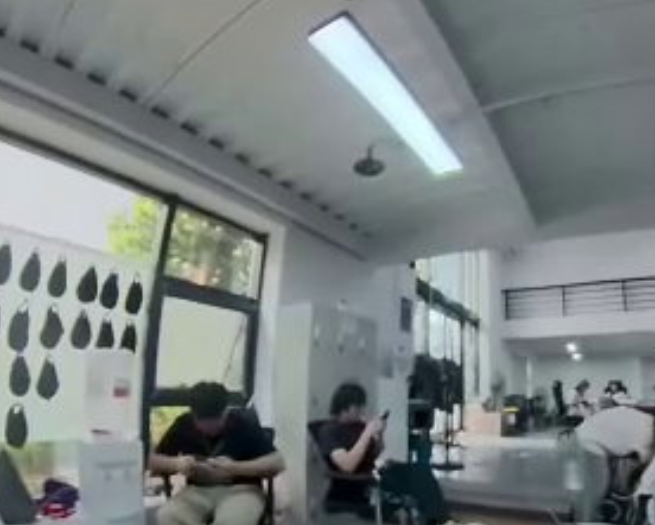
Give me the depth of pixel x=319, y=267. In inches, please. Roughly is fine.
146 in
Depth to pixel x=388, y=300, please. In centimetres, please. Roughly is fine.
452 cm
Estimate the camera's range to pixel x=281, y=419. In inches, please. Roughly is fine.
108 in
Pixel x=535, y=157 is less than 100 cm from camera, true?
No
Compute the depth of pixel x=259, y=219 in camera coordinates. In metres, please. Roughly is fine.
3.34 m
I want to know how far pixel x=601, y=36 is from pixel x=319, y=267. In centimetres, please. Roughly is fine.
296 cm
